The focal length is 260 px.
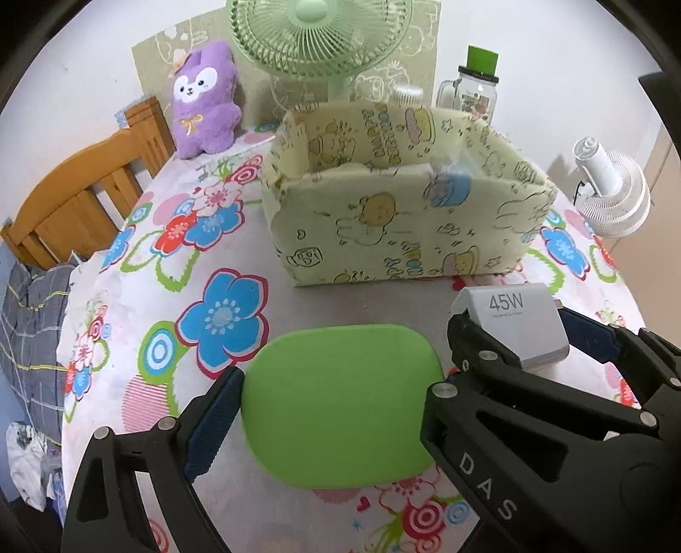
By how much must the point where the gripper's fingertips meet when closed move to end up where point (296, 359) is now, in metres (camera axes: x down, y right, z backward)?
(-0.008, -0.020, 0.023)

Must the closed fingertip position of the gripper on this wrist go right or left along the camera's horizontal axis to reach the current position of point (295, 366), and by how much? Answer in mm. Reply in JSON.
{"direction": "left", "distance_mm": 20}

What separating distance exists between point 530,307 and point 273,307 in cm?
17.1

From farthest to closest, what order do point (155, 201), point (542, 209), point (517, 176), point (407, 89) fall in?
point (407, 89) > point (155, 201) > point (517, 176) > point (542, 209)

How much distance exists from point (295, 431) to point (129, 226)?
1.216ft

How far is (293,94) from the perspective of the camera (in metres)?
0.384

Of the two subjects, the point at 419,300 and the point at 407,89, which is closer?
the point at 419,300

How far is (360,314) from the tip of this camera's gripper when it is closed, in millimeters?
65

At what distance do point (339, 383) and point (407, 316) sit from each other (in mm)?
99

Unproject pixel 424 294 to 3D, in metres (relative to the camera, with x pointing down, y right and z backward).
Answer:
(-0.003, 0.063, -0.198)

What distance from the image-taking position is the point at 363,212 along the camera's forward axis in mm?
135

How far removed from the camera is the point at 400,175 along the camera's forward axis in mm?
120

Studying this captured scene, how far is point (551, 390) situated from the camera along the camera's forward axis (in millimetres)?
56

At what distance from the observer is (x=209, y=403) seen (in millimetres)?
79

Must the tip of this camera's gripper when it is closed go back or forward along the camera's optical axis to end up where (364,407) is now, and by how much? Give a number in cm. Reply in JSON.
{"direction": "back", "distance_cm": 3.1}

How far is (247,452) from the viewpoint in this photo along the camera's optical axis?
0.451ft

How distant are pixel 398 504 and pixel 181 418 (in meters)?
0.130

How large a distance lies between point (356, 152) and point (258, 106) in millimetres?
322

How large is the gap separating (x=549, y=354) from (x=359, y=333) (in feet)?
0.308

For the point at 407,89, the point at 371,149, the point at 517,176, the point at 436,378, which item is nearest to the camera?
the point at 436,378

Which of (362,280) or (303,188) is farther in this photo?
(362,280)

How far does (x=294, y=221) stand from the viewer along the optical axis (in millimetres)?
140

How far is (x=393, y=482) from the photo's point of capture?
12.7 centimetres

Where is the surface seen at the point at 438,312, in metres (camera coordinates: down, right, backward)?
(0.011, 0.071, -0.188)

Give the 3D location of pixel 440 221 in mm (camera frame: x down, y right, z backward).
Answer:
(-46, 58, -145)

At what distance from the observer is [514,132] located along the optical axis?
18.01 inches

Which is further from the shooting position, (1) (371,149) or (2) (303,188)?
(1) (371,149)
